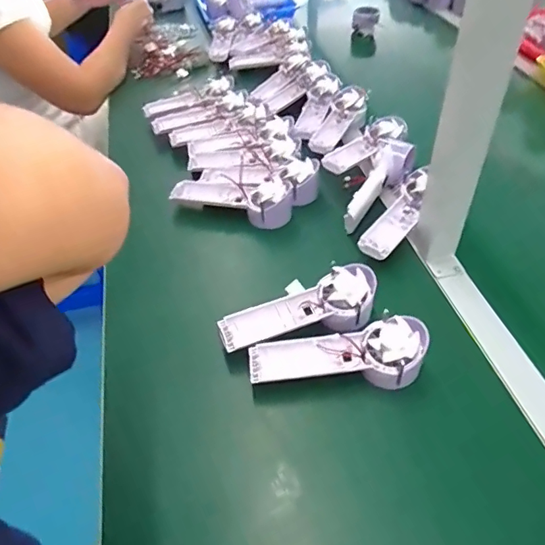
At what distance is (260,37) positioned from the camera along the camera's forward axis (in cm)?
103.4

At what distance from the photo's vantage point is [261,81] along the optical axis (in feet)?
2.976

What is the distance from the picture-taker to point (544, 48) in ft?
3.192

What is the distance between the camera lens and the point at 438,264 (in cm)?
58.1

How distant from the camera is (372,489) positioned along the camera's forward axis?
1.618 feet

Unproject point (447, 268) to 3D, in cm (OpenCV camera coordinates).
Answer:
(21.5, -0.4, 58.1)

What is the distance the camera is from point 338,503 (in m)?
0.493

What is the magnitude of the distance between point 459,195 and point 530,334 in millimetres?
543

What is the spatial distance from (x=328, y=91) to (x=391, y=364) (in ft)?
1.823

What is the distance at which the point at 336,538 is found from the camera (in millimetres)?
478

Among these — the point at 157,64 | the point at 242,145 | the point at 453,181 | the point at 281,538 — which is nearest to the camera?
the point at 281,538

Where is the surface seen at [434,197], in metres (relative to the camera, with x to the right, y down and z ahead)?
(0.191, -0.089, 0.561)

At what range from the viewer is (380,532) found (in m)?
0.476

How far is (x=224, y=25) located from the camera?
3.494 ft

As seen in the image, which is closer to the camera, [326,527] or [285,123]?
[326,527]

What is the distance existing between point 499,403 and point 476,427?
0.112 ft

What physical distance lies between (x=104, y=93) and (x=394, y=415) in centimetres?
87.1

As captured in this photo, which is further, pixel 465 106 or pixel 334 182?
pixel 334 182

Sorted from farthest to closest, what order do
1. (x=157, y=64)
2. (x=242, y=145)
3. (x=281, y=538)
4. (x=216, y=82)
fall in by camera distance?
(x=157, y=64), (x=216, y=82), (x=242, y=145), (x=281, y=538)

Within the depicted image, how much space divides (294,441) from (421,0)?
1.232m

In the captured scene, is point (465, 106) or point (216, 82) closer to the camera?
point (465, 106)

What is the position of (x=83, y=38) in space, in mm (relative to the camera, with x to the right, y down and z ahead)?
(-495, -614, 1244)

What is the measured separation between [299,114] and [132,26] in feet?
1.533
